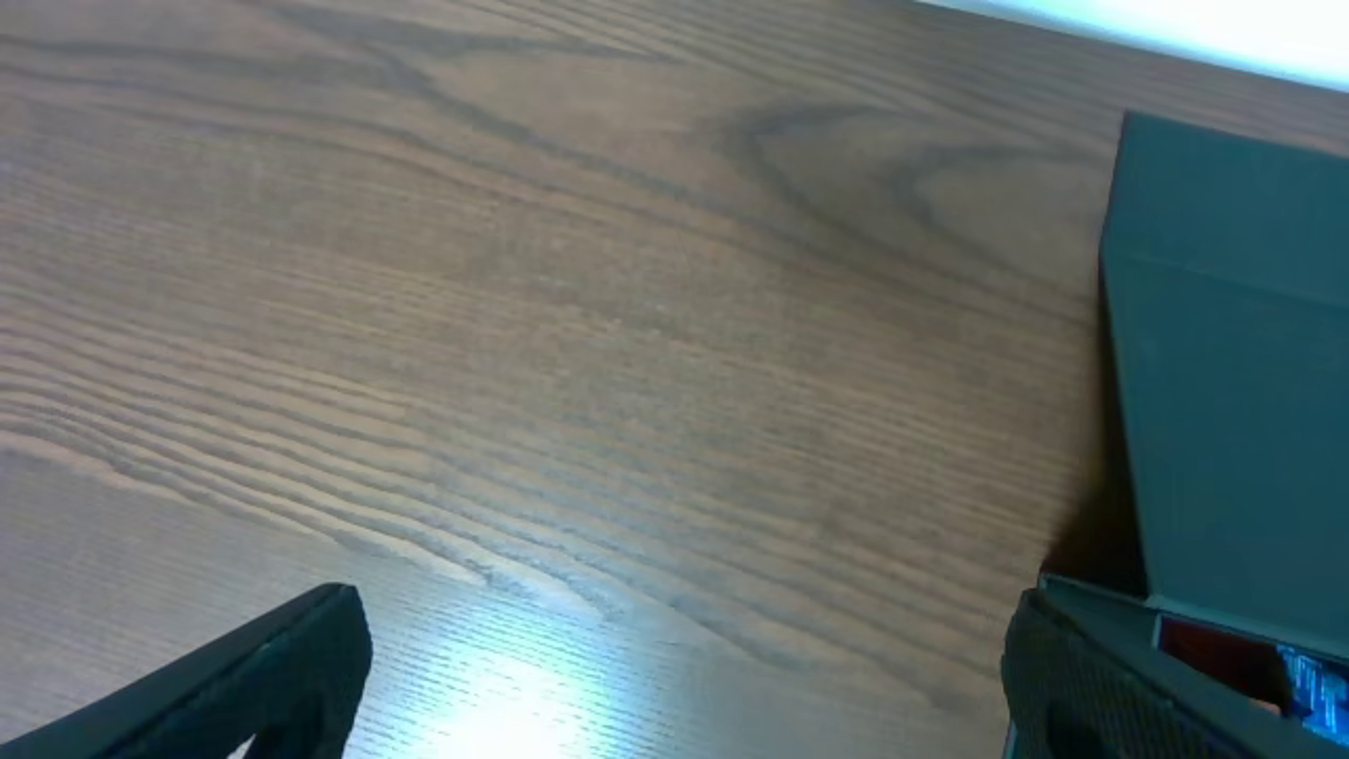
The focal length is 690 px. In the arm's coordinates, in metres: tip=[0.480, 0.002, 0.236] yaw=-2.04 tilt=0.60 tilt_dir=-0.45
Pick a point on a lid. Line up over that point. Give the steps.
Lid: at (1225, 243)
Going straight down, the gripper lands at: (681, 523)
Gap right in the picture ≈ 0.275 m
Gap up in the picture ≈ 0.143 m
Picture right, in the arm's axes = (cos(yaw), sin(yaw)) = (cos(-2.04), sin(-2.04)) = (-0.452, -0.892)
Picture up, in the arm's axes = (-sin(yaw), cos(yaw)) = (0.892, -0.452)
Move = gap right × picture right + gap up × picture up = 0.275 × (-0.452, -0.892) + 0.143 × (0.892, -0.452) = (0.003, -0.310) m
Goal = tip + move = (0.480, 0.002) + (0.003, -0.310) = (0.483, -0.308) m
Distance to move = √(0.003² + (-0.310)²) = 0.310 m
Already lined up (within 0.02 m)? 0.310 ≥ 0.02, so no
